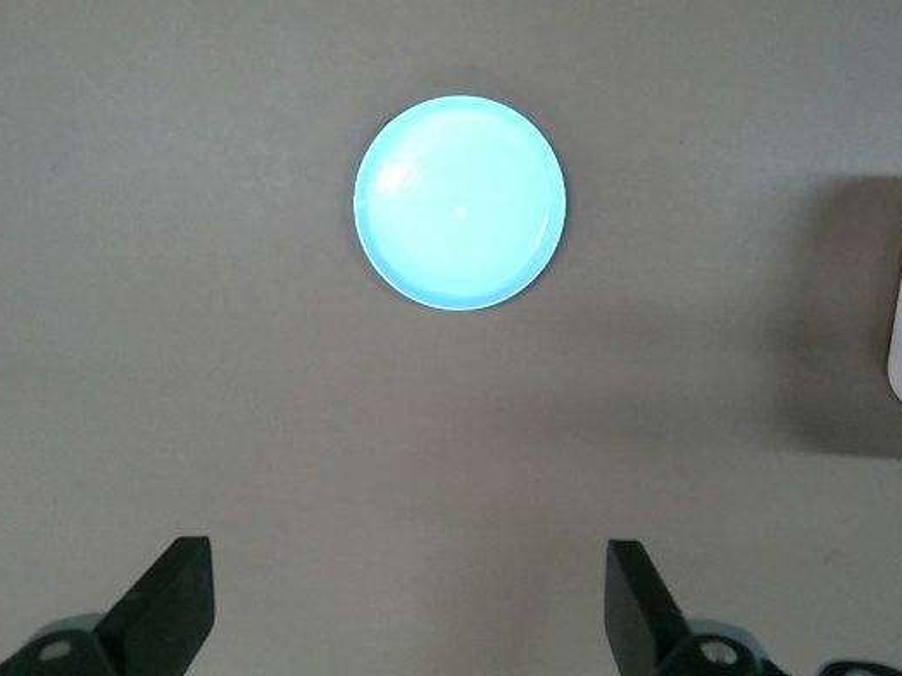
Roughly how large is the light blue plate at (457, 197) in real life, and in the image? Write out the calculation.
Physical size ≈ 18.7 cm
Edge pixels: (459, 97), (459, 309)
Size in the image = 309 − 97 = 212 px
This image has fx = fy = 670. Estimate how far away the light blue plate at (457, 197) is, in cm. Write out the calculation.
Distance = focal length × physical size ÷ size in the image = 670 × 18.7 ÷ 212 = 59.1 cm
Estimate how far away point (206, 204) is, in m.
0.616
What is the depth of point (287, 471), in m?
0.651
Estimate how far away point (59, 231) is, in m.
0.624
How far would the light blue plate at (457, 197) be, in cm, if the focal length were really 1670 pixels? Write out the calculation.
Distance = focal length × physical size ÷ size in the image = 1670 × 18.7 ÷ 212 = 147.3 cm
